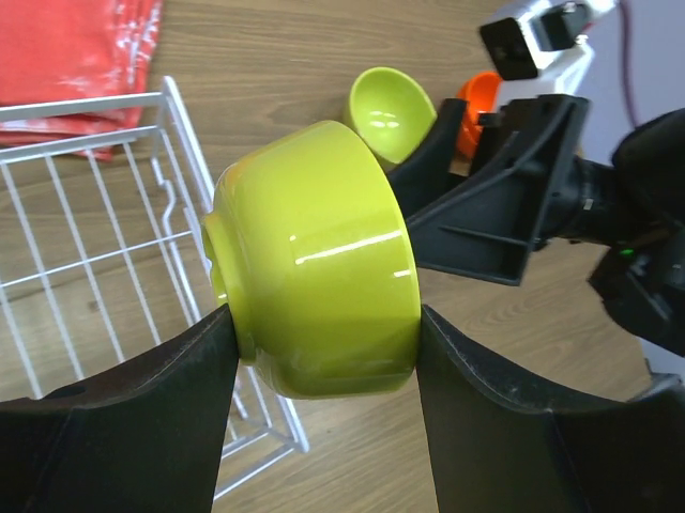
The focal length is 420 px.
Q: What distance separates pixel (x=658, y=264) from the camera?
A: I'd estimate 25.6 centimeters.
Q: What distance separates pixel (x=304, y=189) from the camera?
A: I'd estimate 12.5 centimeters.
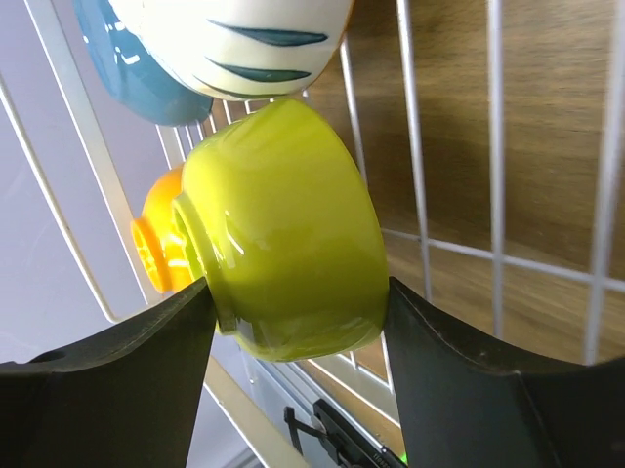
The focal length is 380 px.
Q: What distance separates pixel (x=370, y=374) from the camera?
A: I'd estimate 19.7 centimeters.
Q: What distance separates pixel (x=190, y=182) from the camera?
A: I'd estimate 13.7 centimeters.
